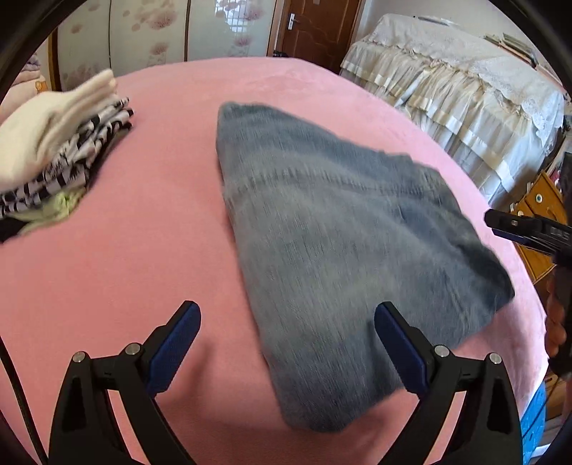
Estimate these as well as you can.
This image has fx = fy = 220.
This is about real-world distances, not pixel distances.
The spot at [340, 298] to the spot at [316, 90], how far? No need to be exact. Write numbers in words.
sixty-one centimetres
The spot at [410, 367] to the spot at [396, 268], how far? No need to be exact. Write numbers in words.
nine centimetres
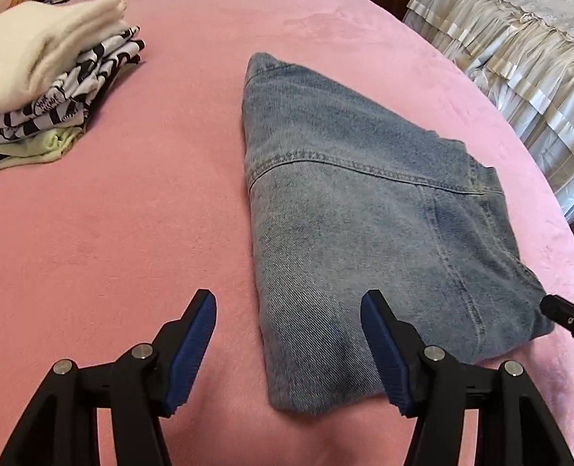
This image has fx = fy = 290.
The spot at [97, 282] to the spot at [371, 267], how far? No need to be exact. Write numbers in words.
twenty centimetres
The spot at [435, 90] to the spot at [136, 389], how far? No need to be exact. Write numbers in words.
fifty-seven centimetres
